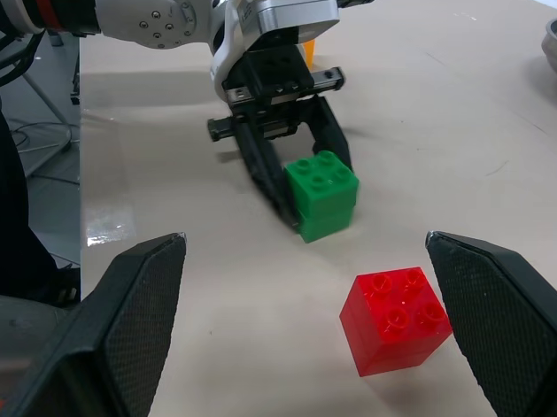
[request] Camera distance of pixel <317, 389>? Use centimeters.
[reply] I'd estimate 14.9 cm.
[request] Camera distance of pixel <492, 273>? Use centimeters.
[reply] I'd estimate 7.3 cm.
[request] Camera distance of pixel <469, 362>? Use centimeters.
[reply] I'd estimate 8.2 cm.
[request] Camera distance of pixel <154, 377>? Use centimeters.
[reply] I'd estimate 7.4 cm.
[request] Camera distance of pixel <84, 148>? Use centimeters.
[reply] I'd estimate 25.7 cm.
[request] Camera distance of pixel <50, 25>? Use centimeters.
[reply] I'd estimate 23.1 cm.
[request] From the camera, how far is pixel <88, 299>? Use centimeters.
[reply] I'd estimate 6.2 cm.
